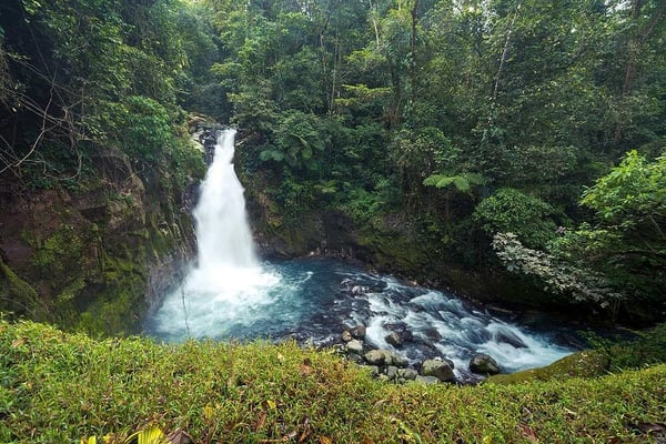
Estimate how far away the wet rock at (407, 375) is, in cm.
554.3
